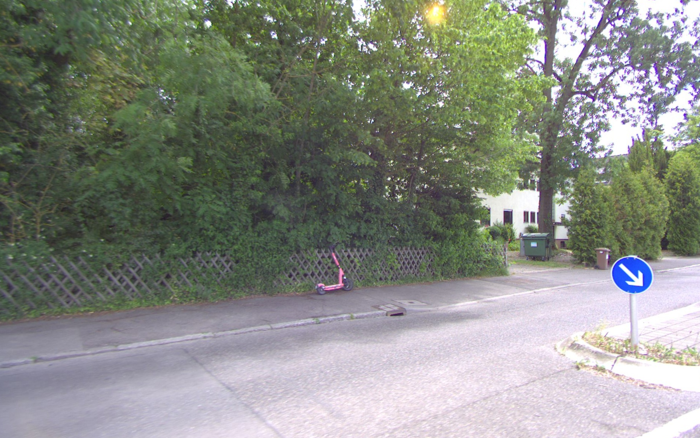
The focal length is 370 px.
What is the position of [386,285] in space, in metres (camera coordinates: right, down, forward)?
(1.00, 1.75, 10.20)

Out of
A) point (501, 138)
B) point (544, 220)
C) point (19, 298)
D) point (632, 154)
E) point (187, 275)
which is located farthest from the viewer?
point (632, 154)

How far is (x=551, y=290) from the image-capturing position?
33.3ft

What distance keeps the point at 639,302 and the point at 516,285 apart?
3330 millimetres

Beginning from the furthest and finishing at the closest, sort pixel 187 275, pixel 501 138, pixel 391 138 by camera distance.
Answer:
pixel 501 138, pixel 391 138, pixel 187 275

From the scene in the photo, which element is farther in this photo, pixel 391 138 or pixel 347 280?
pixel 391 138

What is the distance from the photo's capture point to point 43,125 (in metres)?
7.50

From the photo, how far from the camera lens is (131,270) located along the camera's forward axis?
7283 millimetres

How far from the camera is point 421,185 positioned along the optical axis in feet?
44.2

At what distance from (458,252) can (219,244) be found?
7775 millimetres

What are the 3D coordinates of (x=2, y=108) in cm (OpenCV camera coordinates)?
(-655, -200, 715)

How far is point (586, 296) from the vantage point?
347 inches

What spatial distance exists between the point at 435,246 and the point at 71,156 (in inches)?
380

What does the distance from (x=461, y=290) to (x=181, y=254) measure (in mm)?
7001

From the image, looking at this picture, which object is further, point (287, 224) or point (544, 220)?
point (544, 220)

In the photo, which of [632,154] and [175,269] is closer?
[175,269]

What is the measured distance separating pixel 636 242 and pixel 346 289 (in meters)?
19.7

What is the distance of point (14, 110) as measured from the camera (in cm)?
715

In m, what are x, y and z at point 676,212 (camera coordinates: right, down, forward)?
(23.29, -0.47, 26.03)

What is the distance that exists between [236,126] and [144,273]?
3.44 meters

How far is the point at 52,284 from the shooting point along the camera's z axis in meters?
6.62

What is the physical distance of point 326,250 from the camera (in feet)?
31.9

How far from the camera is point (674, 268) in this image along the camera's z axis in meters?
16.0
